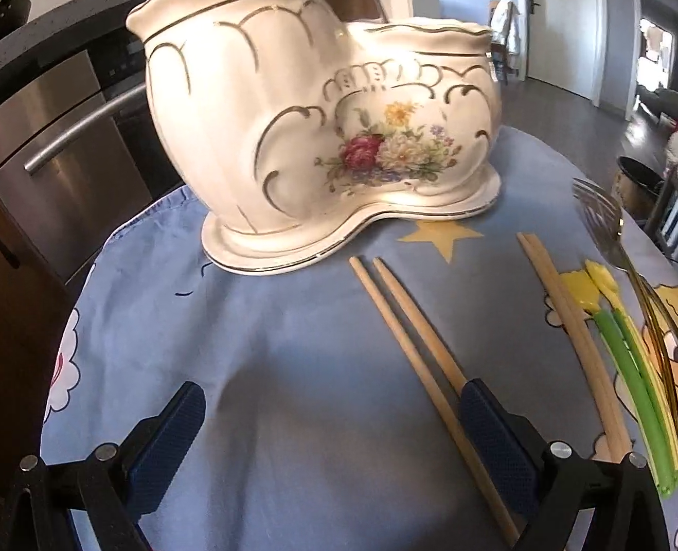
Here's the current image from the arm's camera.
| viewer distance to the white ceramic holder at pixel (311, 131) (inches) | 4 |
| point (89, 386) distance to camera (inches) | 5 |
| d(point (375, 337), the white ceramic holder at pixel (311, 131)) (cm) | 9 |
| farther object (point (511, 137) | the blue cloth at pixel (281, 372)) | point (511, 137) |
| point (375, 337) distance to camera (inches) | 5 |
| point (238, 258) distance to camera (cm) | 15 |
